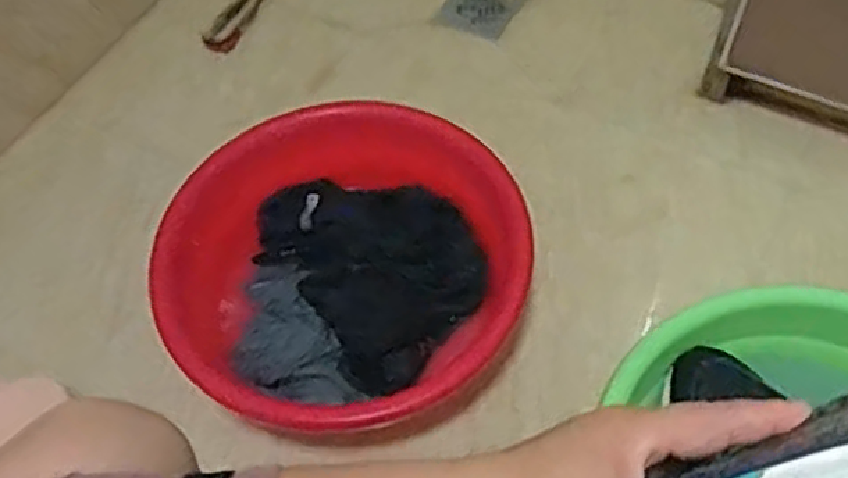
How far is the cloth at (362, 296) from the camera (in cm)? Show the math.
Edges: (249, 285), (487, 284)
Actual size ≈ 26.1 cm
Apparent size = √((487 - 249)² + (285 - 284)²) = 238 px
Focal length ≈ 870 px
Depth = focal length · actual size / apparent size = 870 · 26.1 / 238 = 95.4 cm
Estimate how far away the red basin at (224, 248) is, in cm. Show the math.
Edges: (148, 267), (533, 267)
Actual size ≈ 41.3 cm
Apparent size = 533 - 148 = 385 px
Depth = focal length · actual size / apparent size = 870 · 41.3 / 385 = 93.3 cm
